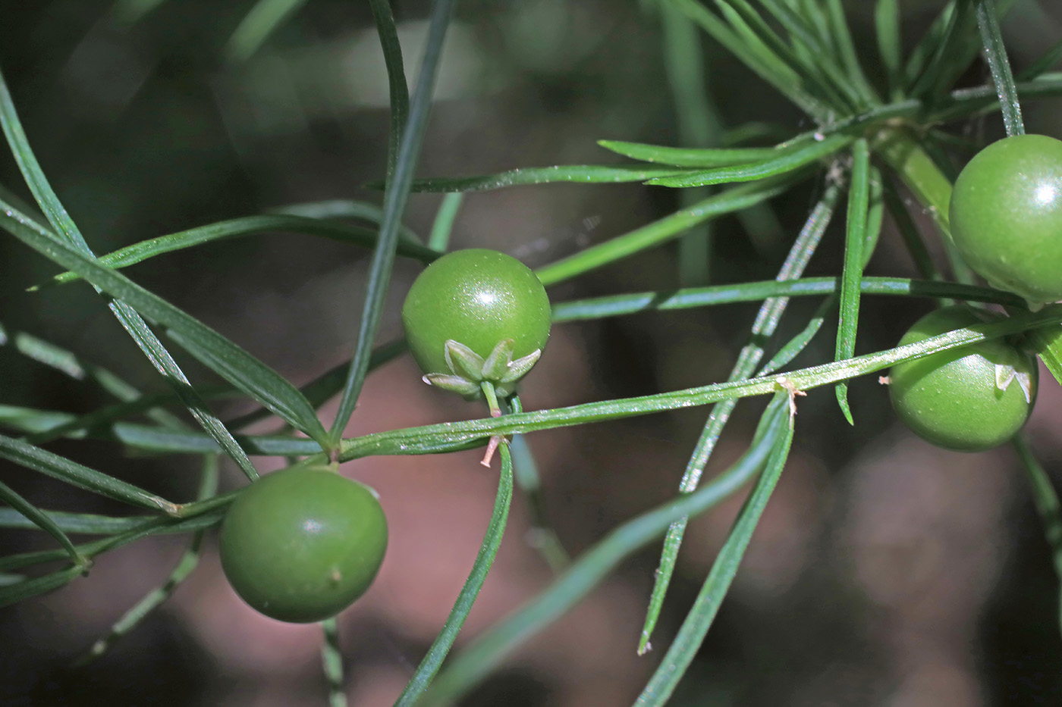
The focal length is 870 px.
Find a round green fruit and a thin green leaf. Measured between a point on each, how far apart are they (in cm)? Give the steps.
Round green fruit: at (303, 543), depth ≈ 3.3 cm
Thin green leaf: at (727, 407), depth ≈ 4.2 cm
Offset in the image plane ≈ 1.9 cm
Depth offset = 4.2 - 3.3 = 0.9 cm
Distance = sqrt(offset in the image plane^2 + depth offset^2) = sqrt(1.9^2 + 0.9^2) = 2.1 cm
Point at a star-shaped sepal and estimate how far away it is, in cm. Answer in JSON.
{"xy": [482, 368], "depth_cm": 3.9}
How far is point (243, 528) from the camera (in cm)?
3.4
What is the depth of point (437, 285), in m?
0.04
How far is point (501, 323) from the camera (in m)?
0.04
